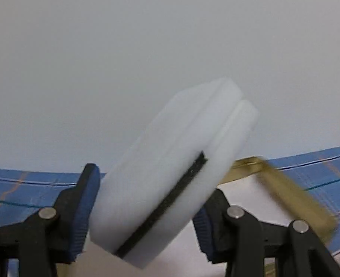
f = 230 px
How distant is the white sponge near (172,176) from point (152,39)?
[A] 582mm
[B] 311mm
B

Where along the depth axis is the white sponge near (172,176), counting from the camera?
[A] 21mm
[B] 42mm
[C] 86mm
C

What's the z-distance of the gold tray near (300,200) from the camera?
[A] 533mm
[B] 255mm
B

Next, the distance between the gold tray near (300,200) and point (233,73).
[A] 160mm
[B] 233mm
[C] 109mm
B

Find the depth of point (105,186).
[A] 69mm
[B] 44mm
[C] 109mm
C

Find which of point (181,36) and point (53,136) lies farther from the camera.
[A] point (53,136)
[B] point (181,36)
A

